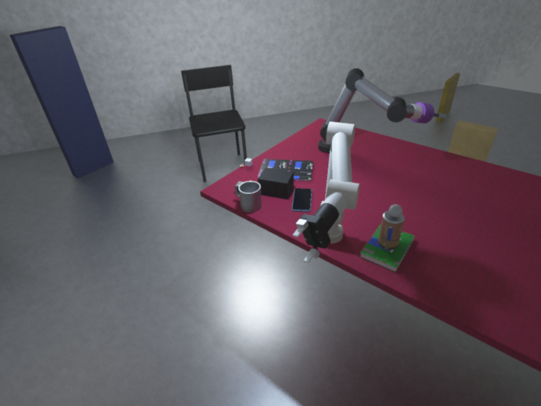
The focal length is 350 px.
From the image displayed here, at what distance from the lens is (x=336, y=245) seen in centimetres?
121.2

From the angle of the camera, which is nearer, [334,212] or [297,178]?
[334,212]

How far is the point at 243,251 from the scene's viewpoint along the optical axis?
234.5 cm

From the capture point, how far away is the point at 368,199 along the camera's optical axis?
141.4cm

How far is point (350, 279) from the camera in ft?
6.93

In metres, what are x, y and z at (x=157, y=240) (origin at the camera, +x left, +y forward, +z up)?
(0.806, 2.472, -0.267)

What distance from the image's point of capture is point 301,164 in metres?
1.65

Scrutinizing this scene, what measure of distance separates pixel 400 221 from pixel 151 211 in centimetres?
214.6

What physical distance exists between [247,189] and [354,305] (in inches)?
39.66

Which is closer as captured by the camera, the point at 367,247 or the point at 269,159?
the point at 367,247

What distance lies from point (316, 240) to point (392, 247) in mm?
431

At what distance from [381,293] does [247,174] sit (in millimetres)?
1073

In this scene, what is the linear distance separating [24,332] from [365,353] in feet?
6.04

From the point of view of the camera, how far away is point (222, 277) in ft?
7.12

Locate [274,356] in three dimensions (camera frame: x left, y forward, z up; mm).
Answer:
(-19, 1736, -768)

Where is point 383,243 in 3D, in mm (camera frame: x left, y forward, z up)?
(-373, 1145, -135)

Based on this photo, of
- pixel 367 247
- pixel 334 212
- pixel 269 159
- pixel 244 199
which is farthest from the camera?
pixel 269 159

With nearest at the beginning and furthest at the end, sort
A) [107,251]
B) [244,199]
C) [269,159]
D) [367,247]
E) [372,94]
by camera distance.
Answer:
[367,247]
[244,199]
[372,94]
[269,159]
[107,251]

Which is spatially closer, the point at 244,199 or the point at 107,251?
the point at 244,199

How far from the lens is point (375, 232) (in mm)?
1226

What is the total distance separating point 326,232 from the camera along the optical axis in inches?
32.34

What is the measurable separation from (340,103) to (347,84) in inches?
3.83

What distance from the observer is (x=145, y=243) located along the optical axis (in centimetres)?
244.9
